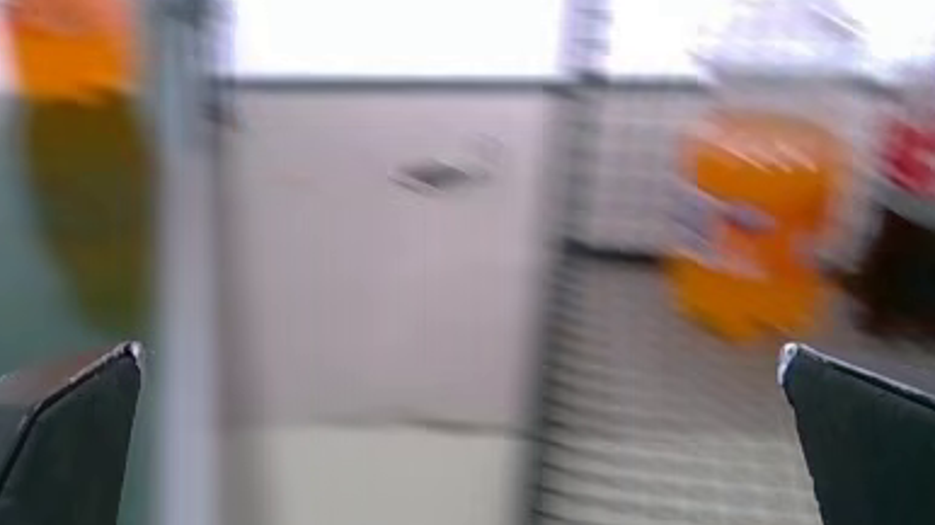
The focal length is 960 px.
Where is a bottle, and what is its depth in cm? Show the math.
Pixel: (761, 163)
Edge pixels: (700, 121), (846, 138)
Apparent span = √((846 - 700)² + (138 - 121)²) = 147 px
True span ≈ 5.4 cm
Distance from the camera = focal length × true span / apparent span = 960 × 5.4 / 147 = 35.3 cm
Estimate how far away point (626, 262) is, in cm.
44.0
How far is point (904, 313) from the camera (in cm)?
37.0
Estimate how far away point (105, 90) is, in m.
0.457
